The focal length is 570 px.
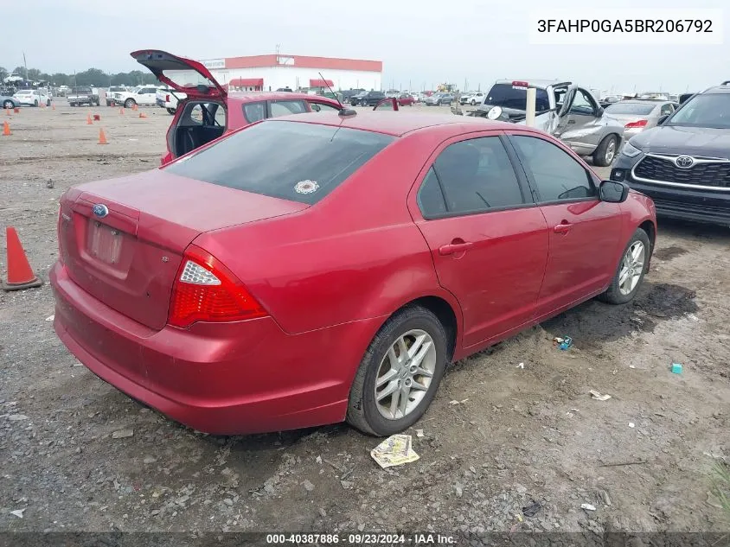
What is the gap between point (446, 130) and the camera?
10.9ft

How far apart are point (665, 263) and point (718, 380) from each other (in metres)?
2.87

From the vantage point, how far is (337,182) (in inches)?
110

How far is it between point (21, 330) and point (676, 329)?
506 centimetres

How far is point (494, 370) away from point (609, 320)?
1.47 meters

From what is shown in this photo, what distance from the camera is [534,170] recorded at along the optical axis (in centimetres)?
376

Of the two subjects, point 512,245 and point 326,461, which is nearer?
point 326,461

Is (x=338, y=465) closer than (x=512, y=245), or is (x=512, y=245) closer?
(x=338, y=465)

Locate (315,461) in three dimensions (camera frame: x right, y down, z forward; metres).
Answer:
(-0.25, 0.94, 2.87)

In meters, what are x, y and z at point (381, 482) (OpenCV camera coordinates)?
(0.08, 1.00, 2.74)

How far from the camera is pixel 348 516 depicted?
252 centimetres

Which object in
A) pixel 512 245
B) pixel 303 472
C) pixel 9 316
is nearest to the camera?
pixel 303 472

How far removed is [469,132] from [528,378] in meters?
1.63

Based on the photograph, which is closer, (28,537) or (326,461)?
(28,537)

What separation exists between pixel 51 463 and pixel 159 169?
1.70m

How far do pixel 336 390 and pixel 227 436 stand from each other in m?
0.74

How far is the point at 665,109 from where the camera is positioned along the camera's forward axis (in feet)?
56.8

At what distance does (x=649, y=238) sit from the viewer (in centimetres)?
527

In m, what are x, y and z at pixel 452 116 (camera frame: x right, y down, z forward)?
(0.59, -1.05, 3.84)

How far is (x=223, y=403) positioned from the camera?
238 centimetres

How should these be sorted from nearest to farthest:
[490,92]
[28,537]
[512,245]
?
[28,537]
[512,245]
[490,92]

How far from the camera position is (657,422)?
130 inches

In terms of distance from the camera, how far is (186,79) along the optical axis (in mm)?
7470
